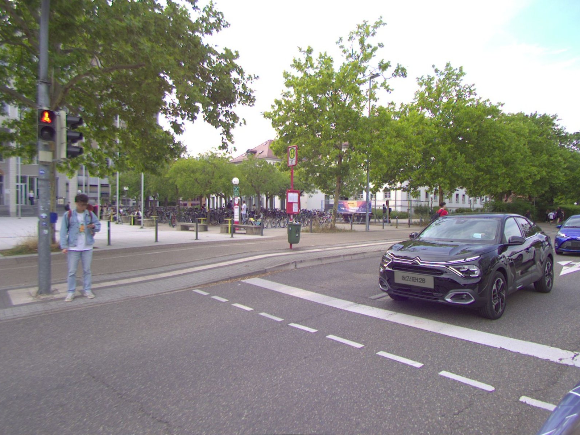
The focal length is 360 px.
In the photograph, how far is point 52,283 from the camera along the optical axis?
7.33 metres

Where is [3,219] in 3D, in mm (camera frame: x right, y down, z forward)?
(-27303, 192, 34504)

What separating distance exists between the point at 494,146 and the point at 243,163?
20.7 metres

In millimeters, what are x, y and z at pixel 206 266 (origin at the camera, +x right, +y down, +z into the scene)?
(-2070, 1179, 8982)

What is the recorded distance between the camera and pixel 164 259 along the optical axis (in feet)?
32.1

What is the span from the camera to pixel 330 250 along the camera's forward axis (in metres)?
11.4

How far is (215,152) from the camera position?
28.7 m

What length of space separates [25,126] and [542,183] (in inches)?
1573

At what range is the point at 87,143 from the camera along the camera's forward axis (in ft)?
49.1

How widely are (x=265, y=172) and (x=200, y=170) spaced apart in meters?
5.74

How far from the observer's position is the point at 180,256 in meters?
10.1

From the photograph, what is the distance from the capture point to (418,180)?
25102mm

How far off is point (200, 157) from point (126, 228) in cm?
815

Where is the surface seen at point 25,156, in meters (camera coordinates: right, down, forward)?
(-9.57, -2.15, 13.10)

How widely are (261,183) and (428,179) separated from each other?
53.6 ft

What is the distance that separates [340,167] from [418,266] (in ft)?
47.8

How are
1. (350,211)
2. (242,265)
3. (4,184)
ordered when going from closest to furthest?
(242,265) → (350,211) → (4,184)

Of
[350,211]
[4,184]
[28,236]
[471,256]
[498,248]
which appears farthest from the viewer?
[4,184]

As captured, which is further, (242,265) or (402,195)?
(402,195)

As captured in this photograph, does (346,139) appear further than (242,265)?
Yes

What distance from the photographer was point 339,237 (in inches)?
608

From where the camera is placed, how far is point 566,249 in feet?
43.2

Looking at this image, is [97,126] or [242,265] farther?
[97,126]
